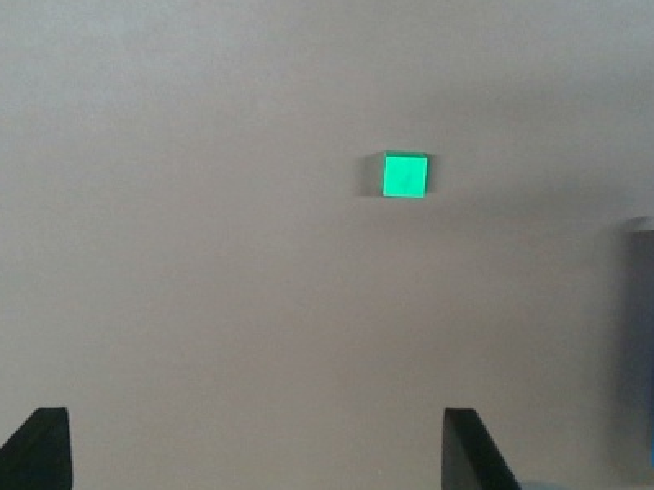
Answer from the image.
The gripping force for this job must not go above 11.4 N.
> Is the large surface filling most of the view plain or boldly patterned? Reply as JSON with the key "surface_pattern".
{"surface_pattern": "plain"}
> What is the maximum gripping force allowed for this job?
The maximum gripping force allowed is 11.4 N.
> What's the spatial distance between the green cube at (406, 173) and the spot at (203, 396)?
About 307 mm.
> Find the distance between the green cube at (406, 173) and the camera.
About 558 mm.
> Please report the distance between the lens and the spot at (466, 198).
About 588 mm.
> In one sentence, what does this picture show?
It shows a view from a gripper over a plain surface with a green block on it and a dark object partly in view at the right edge.
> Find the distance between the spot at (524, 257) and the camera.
About 602 mm.
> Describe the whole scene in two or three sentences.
A small green block sits on a plain greyish-brown surface, with soft shadows on either side of it. Two dark gripper fingers reach in from the bottom of the view. A dark object is partly visible at the right edge.
